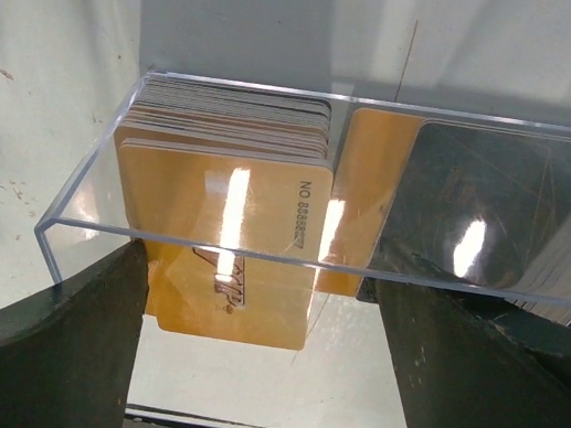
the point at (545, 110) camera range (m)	0.135
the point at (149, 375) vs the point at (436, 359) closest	point at (436, 359)
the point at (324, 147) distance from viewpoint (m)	0.120
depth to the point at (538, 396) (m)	0.065
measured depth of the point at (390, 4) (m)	0.117
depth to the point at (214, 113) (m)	0.124
